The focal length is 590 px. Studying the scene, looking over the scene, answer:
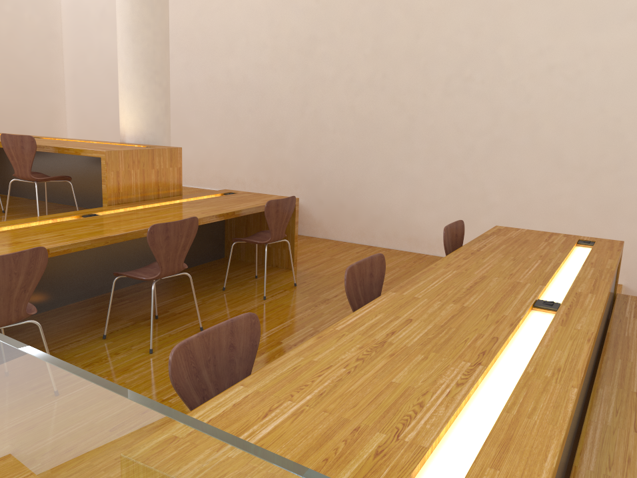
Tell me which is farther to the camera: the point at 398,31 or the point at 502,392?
the point at 398,31

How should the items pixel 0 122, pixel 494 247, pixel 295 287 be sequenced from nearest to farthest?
pixel 494 247, pixel 295 287, pixel 0 122

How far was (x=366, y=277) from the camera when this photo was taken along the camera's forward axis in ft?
8.23

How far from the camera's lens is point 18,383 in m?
1.28

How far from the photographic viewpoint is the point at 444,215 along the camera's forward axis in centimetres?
554

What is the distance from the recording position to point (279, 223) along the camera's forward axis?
4184 mm

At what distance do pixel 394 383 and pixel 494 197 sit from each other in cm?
405

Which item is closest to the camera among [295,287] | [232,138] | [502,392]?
[502,392]

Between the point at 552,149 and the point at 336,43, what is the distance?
2288 millimetres

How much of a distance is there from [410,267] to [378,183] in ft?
3.45

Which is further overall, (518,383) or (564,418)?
(518,383)

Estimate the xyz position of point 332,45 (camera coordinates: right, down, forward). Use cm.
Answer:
(14, -191, 582)

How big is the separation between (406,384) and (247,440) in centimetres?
48

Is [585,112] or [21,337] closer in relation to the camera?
[21,337]

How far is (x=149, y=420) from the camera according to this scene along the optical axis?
1.04m

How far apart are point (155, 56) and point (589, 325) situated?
406 cm

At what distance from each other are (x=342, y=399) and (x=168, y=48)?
4.30 metres

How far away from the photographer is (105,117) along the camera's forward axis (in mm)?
7529

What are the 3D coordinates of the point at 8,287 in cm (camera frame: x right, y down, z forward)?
(-125, 19, 238)

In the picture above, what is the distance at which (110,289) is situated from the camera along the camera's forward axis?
4156 mm

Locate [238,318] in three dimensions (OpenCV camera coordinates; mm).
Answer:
(-235, 232, 1730)

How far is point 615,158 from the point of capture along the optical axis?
4.77 m

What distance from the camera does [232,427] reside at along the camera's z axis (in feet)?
4.26
